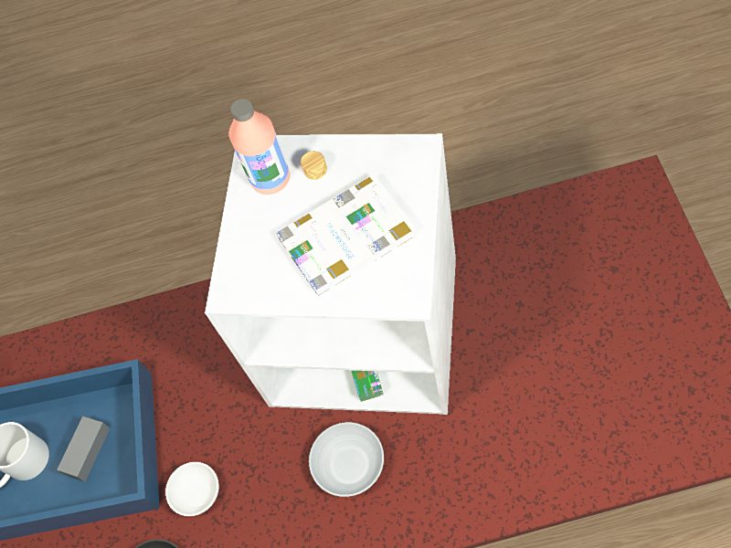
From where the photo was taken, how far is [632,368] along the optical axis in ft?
5.46

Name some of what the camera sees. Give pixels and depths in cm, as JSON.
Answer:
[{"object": "book", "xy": [346, 235], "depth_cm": 136.7}, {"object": "bowl", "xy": [192, 489], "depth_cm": 166.7}]

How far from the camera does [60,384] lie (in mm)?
1734

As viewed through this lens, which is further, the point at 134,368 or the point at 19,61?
the point at 19,61

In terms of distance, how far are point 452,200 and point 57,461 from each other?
5.160 feet

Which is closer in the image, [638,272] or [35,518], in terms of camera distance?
[35,518]

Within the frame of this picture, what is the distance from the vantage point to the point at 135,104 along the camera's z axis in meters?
3.28

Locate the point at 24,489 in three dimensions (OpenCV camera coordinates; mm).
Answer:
(-621, 391, 1712)

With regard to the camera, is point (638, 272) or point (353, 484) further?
point (638, 272)

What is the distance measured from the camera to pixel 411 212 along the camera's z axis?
4.569 ft

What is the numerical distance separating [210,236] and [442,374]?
5.234 feet

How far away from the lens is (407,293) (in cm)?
133.3

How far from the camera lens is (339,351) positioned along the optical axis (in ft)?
5.01

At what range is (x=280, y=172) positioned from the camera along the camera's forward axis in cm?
140.8

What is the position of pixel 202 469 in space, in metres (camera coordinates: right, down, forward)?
(-0.289, 0.347, 1.667)

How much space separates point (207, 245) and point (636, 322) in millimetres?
1623

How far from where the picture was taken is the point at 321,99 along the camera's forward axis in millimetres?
3181

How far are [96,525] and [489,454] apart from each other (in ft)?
2.31
